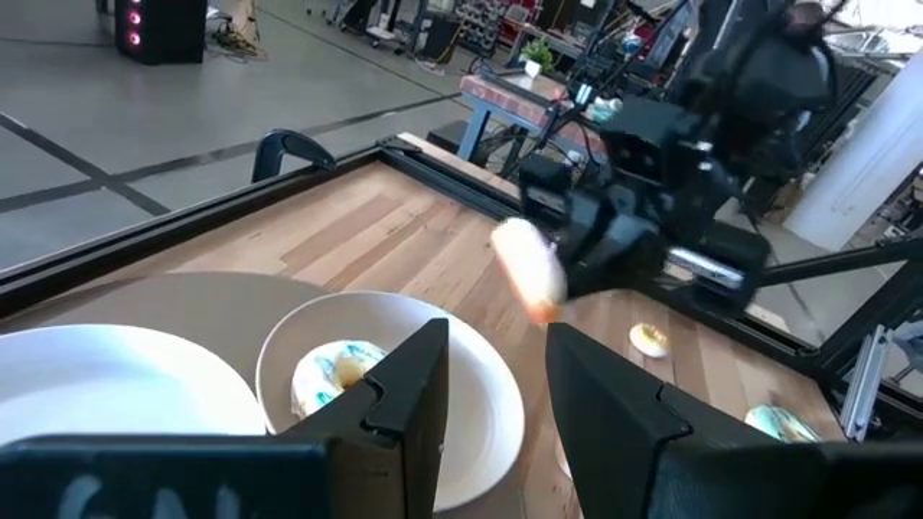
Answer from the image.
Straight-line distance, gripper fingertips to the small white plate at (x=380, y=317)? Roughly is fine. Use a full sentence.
The fingertips are 321 mm from the small white plate at (x=380, y=317).
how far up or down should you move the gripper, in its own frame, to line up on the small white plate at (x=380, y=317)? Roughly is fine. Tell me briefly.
Move the gripper 131 mm down.
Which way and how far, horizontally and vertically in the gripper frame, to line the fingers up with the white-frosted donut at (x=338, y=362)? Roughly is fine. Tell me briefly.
You'd move 101 mm left and 123 mm down.
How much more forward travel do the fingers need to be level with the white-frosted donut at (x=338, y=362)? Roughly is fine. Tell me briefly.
Close to 192 mm.
